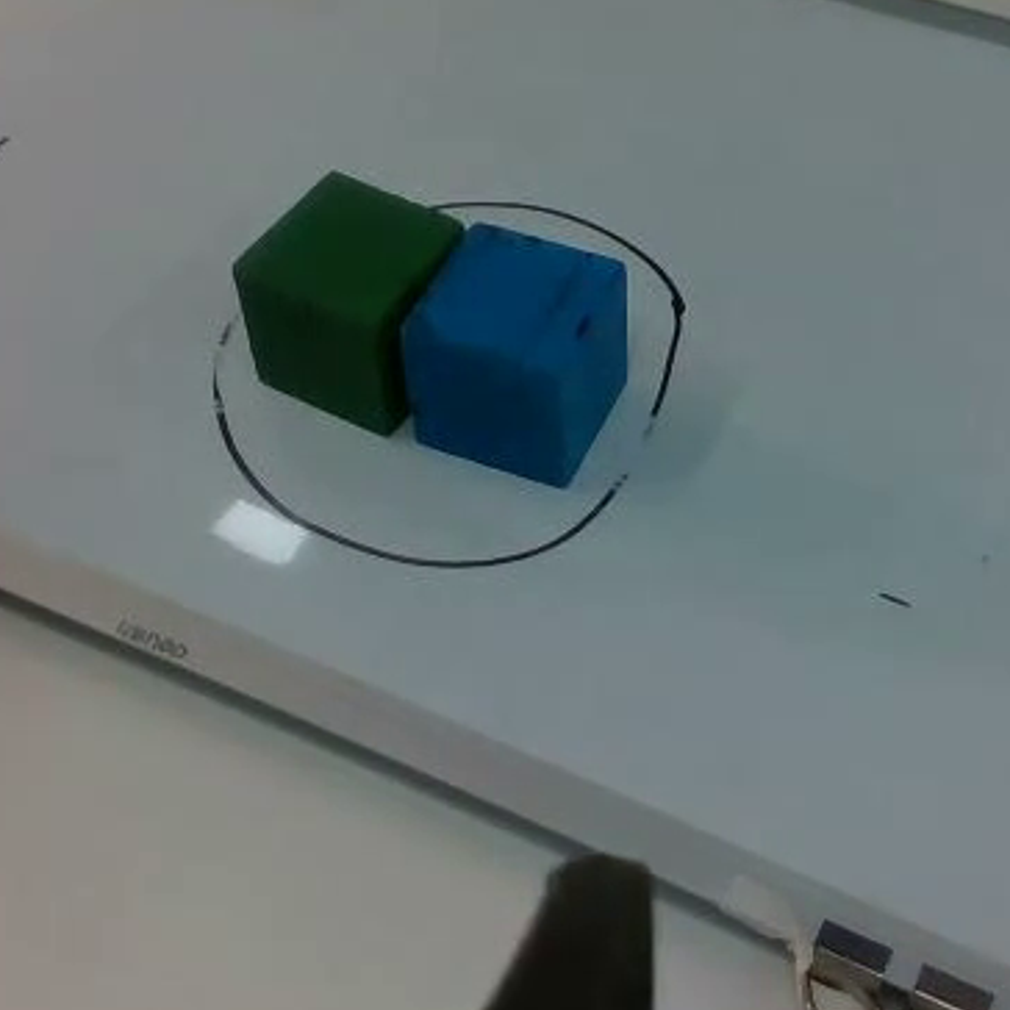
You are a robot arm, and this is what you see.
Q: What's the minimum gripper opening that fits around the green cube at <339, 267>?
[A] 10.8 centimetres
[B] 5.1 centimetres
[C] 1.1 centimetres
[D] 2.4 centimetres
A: B
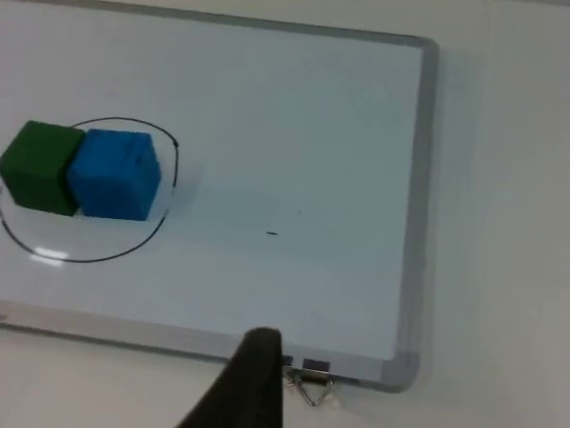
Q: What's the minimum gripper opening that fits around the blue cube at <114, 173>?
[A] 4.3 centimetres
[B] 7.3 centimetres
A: B
